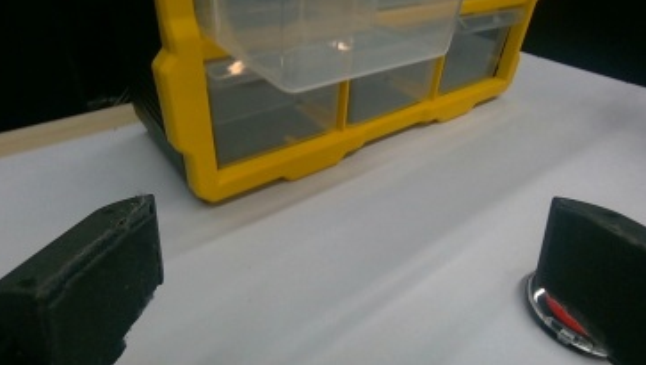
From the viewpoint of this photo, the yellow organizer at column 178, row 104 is 8.8 inches away.
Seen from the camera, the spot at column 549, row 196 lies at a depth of 12.7 inches.
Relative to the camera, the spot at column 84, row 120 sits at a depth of 15.3 inches.
